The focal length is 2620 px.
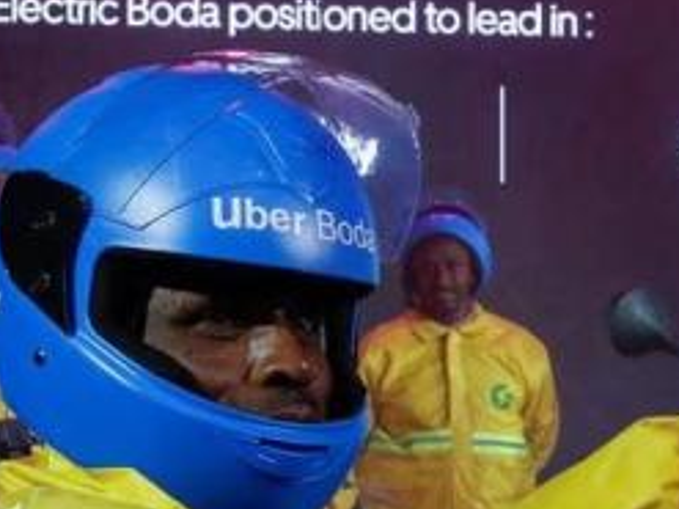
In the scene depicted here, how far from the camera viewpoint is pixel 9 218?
1.95 meters

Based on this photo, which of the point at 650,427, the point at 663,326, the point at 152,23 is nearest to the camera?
the point at 650,427

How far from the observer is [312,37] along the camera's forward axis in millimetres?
8248

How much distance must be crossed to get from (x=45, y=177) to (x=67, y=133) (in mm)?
39

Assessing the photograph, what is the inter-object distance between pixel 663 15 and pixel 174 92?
21.8ft

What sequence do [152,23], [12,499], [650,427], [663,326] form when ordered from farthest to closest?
[152,23], [663,326], [12,499], [650,427]

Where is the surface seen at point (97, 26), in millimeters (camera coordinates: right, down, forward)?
(-745, -703, 8124)

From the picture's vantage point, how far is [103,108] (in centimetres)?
192

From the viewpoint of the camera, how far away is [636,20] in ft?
27.6

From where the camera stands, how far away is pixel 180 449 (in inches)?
70.4

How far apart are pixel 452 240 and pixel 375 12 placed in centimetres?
79

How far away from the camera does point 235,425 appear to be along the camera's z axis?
1.80 m

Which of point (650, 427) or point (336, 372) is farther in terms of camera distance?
point (336, 372)

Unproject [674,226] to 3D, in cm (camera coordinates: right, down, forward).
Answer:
(108, -9, 842)

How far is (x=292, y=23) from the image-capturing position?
823 centimetres

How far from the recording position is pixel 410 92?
27.0 feet

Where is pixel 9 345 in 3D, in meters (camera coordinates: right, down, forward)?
(-0.24, 0.07, 1.94)

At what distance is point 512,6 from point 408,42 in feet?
1.18

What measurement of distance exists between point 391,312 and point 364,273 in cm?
649

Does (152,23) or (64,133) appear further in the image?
(152,23)

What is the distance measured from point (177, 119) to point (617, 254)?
260 inches

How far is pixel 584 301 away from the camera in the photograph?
8.43 meters

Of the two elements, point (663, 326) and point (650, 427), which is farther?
point (663, 326)
